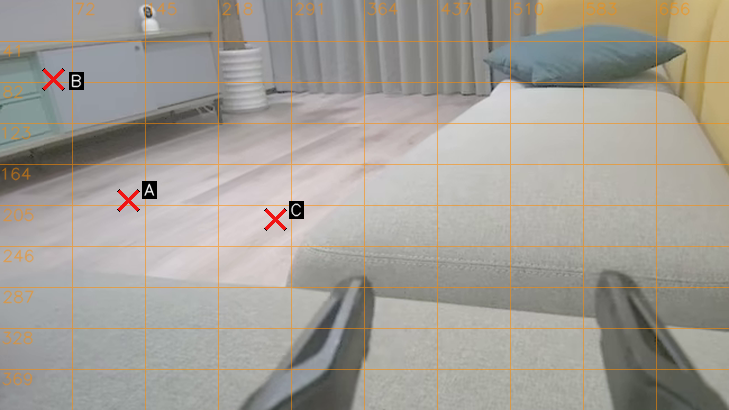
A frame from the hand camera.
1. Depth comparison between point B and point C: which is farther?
point B
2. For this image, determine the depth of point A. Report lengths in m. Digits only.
2.09
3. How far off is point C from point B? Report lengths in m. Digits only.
1.30
